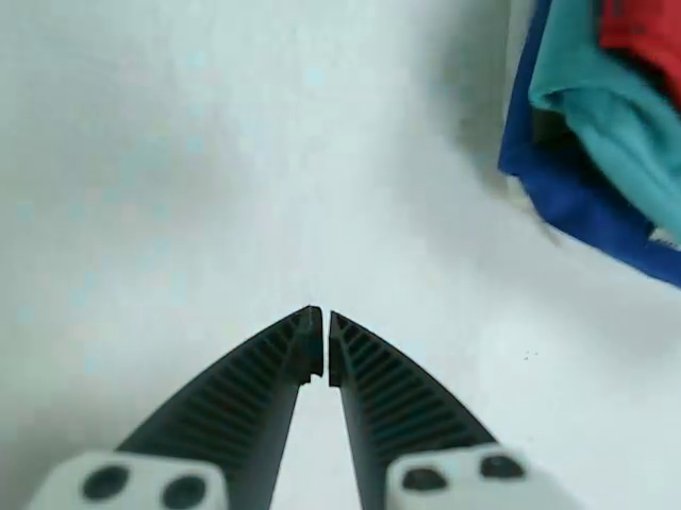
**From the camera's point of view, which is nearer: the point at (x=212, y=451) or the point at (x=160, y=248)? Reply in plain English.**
Between the point at (x=212, y=451) and the point at (x=160, y=248), the lens is nearest to the point at (x=212, y=451).

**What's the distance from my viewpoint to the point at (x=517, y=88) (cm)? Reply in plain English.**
In camera coordinates, the point at (x=517, y=88) has a depth of 18.5 cm.

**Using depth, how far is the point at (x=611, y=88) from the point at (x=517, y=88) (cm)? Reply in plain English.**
A straight line from the point at (x=611, y=88) to the point at (x=517, y=88) would be 5.5 cm long.

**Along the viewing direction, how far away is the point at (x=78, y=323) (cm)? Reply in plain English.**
Looking through the camera, the point at (x=78, y=323) is about 20.4 cm away.

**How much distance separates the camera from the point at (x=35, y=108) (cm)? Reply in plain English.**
The point at (x=35, y=108) has a depth from the camera of 19.9 cm.

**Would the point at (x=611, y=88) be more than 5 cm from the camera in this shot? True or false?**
True.

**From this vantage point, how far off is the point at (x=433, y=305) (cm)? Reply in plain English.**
The picture puts the point at (x=433, y=305) at a depth of 21.1 cm.

